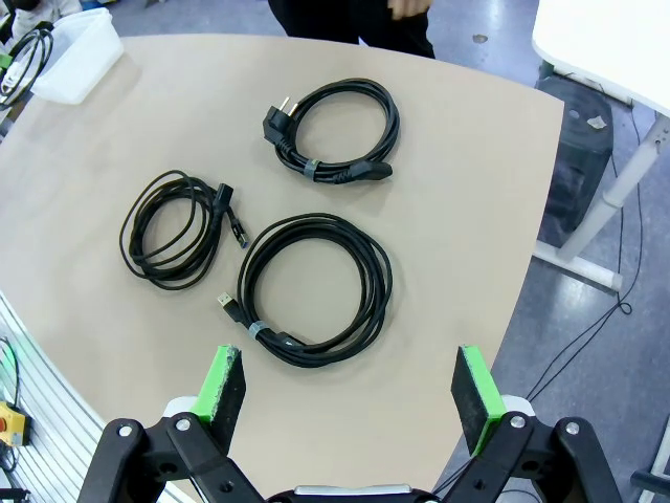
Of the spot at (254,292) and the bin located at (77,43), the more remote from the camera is the bin located at (77,43).
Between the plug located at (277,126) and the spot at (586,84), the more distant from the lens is the spot at (586,84).
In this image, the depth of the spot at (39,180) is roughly 0.567 metres.
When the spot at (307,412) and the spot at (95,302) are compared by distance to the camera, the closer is the spot at (307,412).
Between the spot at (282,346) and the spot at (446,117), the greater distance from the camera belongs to the spot at (446,117).
